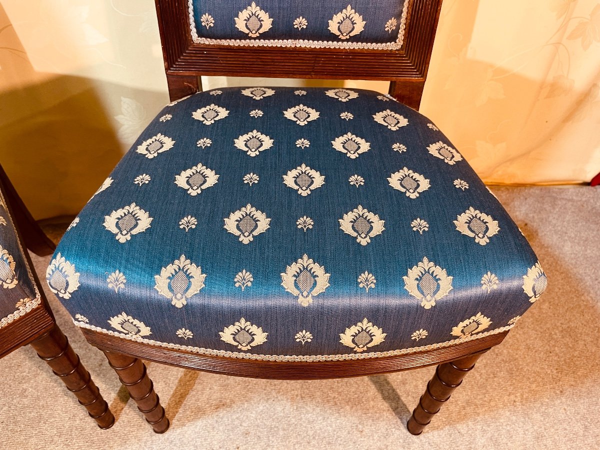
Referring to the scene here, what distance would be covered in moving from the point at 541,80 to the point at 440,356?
2.34 ft

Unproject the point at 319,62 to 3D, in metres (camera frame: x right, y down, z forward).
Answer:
(0.03, -0.22, 0.59)

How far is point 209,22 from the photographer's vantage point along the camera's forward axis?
554mm

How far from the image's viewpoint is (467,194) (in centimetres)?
48

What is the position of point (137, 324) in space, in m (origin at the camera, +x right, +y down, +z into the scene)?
(-0.16, 0.10, 0.43)

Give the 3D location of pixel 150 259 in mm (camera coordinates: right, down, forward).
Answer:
(-141, 32, 412)

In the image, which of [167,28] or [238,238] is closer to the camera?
[238,238]

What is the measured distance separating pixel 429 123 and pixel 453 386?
1.15 ft

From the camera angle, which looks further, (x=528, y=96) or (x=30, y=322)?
(x=528, y=96)

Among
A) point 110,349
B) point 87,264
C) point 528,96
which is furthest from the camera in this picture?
point 528,96

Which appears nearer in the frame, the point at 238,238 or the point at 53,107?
the point at 238,238

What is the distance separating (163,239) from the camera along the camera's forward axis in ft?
1.39

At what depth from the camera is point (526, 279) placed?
42 cm

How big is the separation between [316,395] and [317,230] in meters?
0.43

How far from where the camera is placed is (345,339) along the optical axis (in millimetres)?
428

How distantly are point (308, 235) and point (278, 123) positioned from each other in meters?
0.19

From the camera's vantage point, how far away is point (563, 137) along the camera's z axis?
3.36ft

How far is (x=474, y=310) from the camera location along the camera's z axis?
0.43m

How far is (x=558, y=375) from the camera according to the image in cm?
78

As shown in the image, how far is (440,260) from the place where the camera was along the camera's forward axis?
1.37 ft

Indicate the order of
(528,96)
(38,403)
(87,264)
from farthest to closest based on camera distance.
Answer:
(528,96) > (38,403) > (87,264)

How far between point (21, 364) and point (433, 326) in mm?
735

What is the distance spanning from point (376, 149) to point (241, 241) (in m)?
0.21
